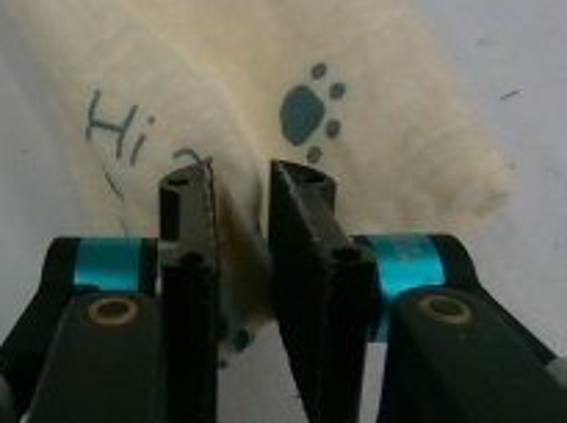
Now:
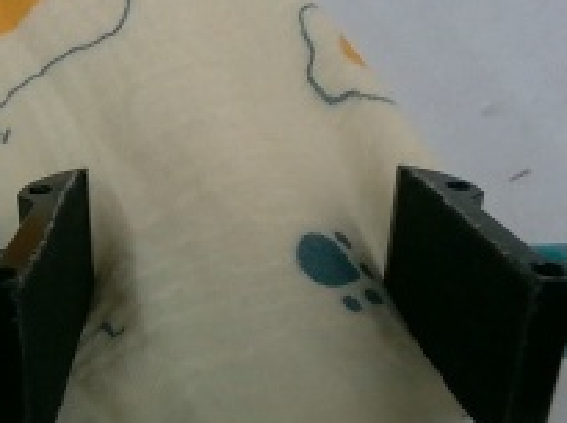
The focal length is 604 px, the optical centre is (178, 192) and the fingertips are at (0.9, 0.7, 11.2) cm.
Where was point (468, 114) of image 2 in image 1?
[464, 45]
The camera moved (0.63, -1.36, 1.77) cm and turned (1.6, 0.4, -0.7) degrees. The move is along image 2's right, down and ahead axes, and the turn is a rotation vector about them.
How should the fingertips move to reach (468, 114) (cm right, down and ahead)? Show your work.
Same point in image 1: (464, 45)
Lens distortion: small
With the camera's turn undone = (464, 45) rotated by (-1.6, -0.4, 0.7) degrees = (459, 67)
Shift in y = 67 − 114 = -47 px
Pixels from centre = 67 − 192 = -125 px
Depth = (focal length × move down − pixels from centre × move ahead) ÷ shift = (604 × (-1.36) − (-125) × 1.77) ÷ (-47) = (-821.44 − (-221.25)) ÷ (-47) = -600.19 ÷ (-47) = 12.8 cm
Right of the camera = (x − centre x) × depth ÷ focal length = (468 − 178) × 12.8 ÷ 604 = 6.1 cm
Down from the camera = (y − centre y) × depth ÷ focal length = (114 − 192) × 12.8 ÷ 604 = -1.7 cm
From the fingertips = (right, down, depth) − fingertips = (6.1, -1.7, 12.8) − (0.9, 0.7, 11.2) = (5.2, -2.4, 1.6) cm
Would closing now pinch that exact spot? no
